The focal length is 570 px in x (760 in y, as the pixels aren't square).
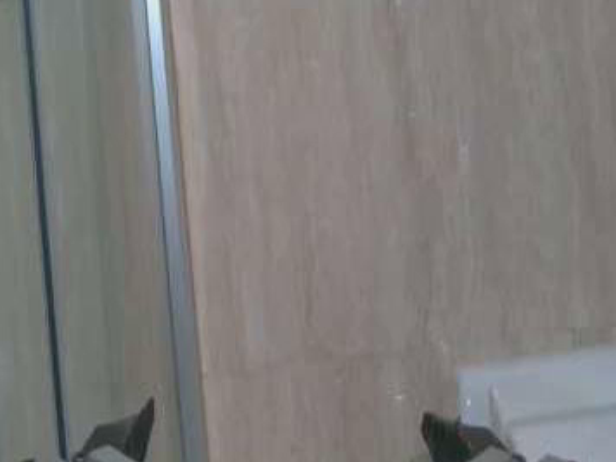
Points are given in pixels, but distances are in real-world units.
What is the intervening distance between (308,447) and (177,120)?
17.01 inches

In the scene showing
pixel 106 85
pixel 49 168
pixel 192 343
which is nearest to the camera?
pixel 49 168

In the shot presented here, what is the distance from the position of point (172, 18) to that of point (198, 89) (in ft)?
0.331

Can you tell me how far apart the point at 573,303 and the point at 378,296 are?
275mm

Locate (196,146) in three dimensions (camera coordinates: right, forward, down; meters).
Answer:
(-0.181, 0.883, -0.101)

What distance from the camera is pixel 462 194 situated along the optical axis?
0.852 meters

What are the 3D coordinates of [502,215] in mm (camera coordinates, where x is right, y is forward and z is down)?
(281, 844, -17)

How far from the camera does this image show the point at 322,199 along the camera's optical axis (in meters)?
0.864

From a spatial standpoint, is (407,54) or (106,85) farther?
(407,54)

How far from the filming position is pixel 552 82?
85.3cm

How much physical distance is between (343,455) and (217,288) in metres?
0.267

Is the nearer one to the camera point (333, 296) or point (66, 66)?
point (66, 66)

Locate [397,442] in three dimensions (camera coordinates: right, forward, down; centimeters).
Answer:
(12.6, 82.1, 23.0)

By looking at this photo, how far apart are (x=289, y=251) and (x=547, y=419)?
41.2 cm

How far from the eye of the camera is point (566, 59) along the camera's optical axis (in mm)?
854

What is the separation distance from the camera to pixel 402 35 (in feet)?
2.882

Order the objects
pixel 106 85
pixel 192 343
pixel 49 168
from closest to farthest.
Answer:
pixel 49 168 < pixel 106 85 < pixel 192 343

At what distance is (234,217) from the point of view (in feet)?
2.853

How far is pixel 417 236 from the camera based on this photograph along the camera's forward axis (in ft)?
2.788

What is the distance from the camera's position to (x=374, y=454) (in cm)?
82.0

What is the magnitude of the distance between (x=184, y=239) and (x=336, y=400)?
0.298m

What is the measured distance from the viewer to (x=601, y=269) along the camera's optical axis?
825 mm

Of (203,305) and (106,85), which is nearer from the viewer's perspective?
(106,85)
